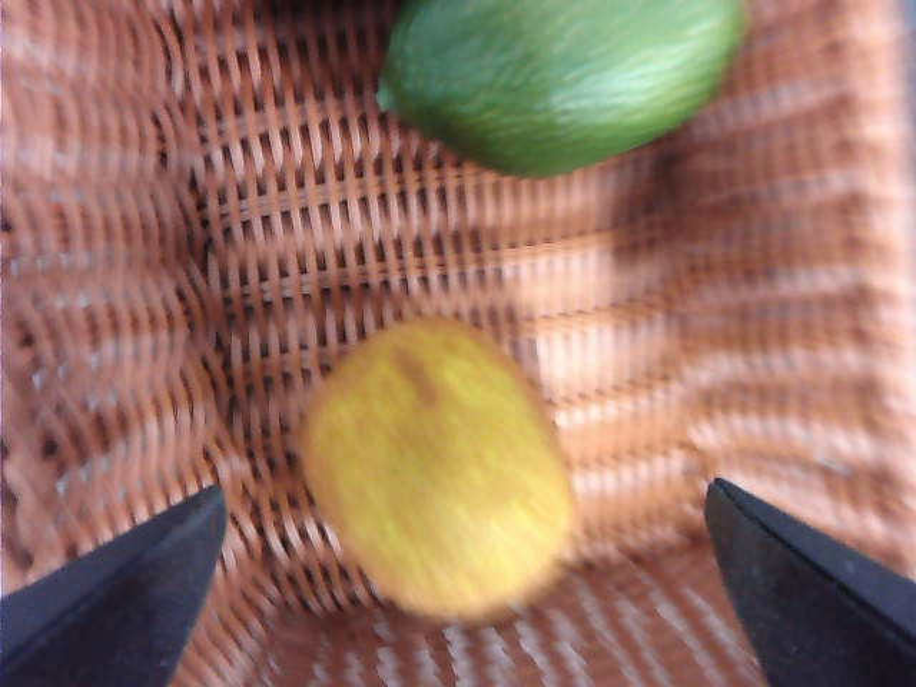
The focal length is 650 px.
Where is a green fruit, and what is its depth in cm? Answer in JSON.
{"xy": [533, 86], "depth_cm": 13.5}
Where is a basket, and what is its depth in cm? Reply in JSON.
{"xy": [221, 215], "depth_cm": 17.3}
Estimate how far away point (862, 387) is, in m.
0.145
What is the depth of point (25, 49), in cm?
13.2
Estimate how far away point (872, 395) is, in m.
0.143
